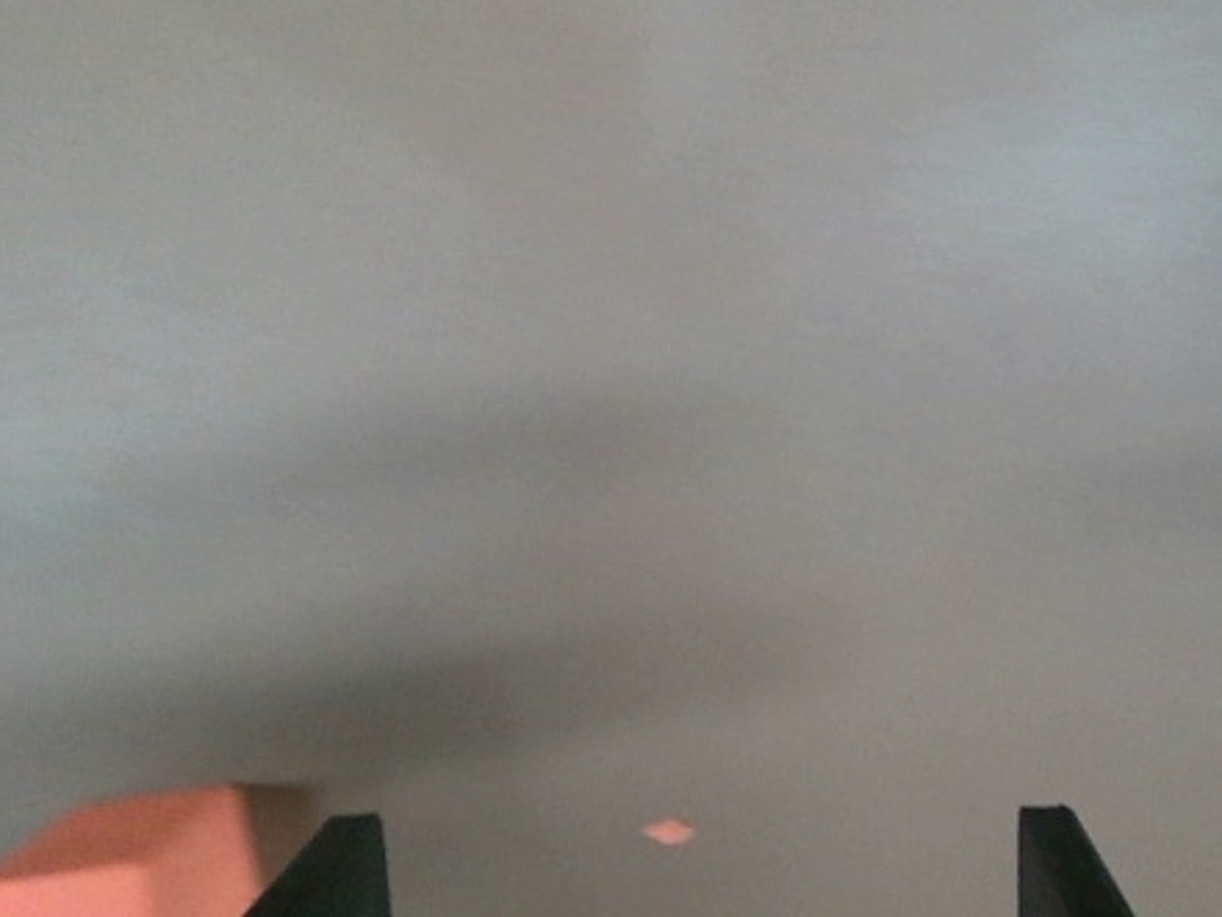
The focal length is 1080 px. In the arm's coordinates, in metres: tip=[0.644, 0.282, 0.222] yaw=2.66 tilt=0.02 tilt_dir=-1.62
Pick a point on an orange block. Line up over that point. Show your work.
Orange block: pixel (142, 874)
Going straight down, the gripper lands at: (742, 538)
Error right in the picture ≈ -0.182 m
Error up in the picture ≈ -0.087 m
Picture right, in the arm's axes = (cos(yaw), sin(yaw)) = (cos(2.66), sin(2.66)) = (-0.886, 0.463)
Picture up, in the arm's axes = (-sin(yaw), cos(yaw)) = (-0.463, -0.886)
Move = error right * picture right + error up * picture up = -0.182 * (-0.886, 0.463) + (-0.087) * (-0.463, -0.886) = (0.202, -0.007) m
Target = tip + move = (0.644, 0.282) + (0.202, -0.007) = (0.846, 0.275) m
Distance to move = sqrt(0.202^2 + (-0.007)^2) = 0.202 m
Lined up before moving (within 0.02 m)? 0.202 >= 0.02, so no
